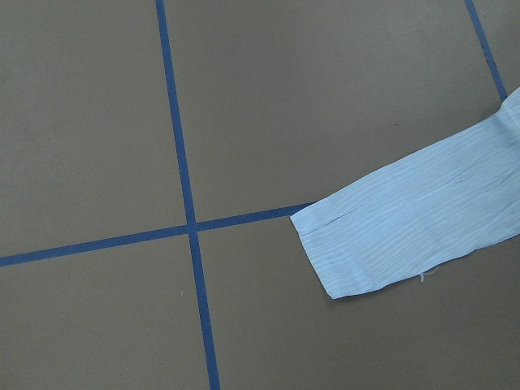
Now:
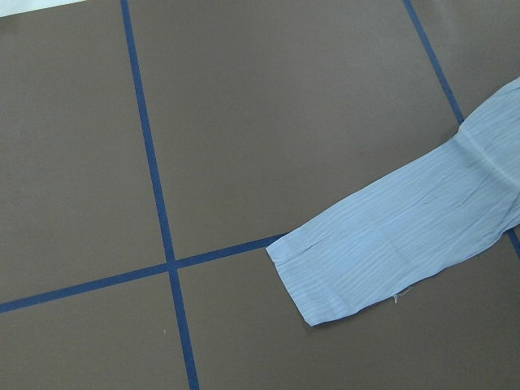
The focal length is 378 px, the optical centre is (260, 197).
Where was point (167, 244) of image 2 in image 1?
[188, 205]
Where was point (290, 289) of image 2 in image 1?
[313, 260]
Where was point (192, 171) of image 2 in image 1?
[218, 131]
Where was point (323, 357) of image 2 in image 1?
[344, 331]
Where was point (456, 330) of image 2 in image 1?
[482, 313]
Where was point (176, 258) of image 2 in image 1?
[197, 221]
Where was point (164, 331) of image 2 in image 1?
[181, 293]
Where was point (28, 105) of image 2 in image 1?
[48, 51]
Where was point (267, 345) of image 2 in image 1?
[287, 315]
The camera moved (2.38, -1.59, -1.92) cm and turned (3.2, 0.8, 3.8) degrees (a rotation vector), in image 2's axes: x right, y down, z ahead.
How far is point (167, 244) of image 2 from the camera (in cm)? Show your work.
Same point in image 1: (188, 205)
Lens distortion: small
Corrected for the turn = (188, 205) rotated by (-3.2, -0.8, -3.8) degrees = (184, 231)
Parallax in x = 184 - 167 = 17 px
Pixels from centre = 184 - 260 = -76 px
Depth = (focal length · move right - pixels from centre · move ahead) / parallax = (378 · 2.38 - (-76) · (-1.92)) / 17 = (899.64 - 145.92) / 17 = 753.72 / 17 = 44.3 cm
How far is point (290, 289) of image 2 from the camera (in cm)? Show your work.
Same point in image 1: (313, 260)
Lens distortion: small
Corrected for the turn = (313, 260) rotated by (-3.2, -0.8, -3.8) degrees = (313, 278)
Parallax in x = 313 - 290 = 23 px
Pixels from centre = 313 - 260 = 53 px
Depth = (focal length · move right - pixels from centre · move ahead) / parallax = (378 · 2.38 - 53 · (-1.92)) / 23 = (899.64 - (-101.76)) / 23 = 1001.4 / 23 = 43.5 cm
